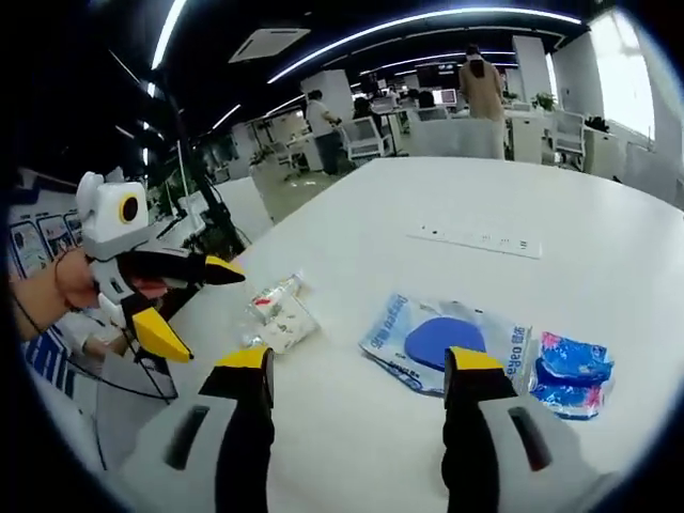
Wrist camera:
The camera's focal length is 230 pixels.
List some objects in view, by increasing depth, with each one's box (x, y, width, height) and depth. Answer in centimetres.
wet wipes packet: [359, 293, 172, 101]; 30.5 cm
clear plastic packet: [239, 274, 79, 80]; 30.7 cm
white power strip: [407, 224, 135, 36]; 40.0 cm
white office chair: [411, 118, 93, 41]; 88.4 cm
white office chair: [416, 107, 33, 15]; 216.9 cm
white office chair: [340, 116, 51, 45]; 266.5 cm
white office chair: [271, 141, 23, 27]; 458.7 cm
green potted plant: [250, 146, 24, 19]; 499.7 cm

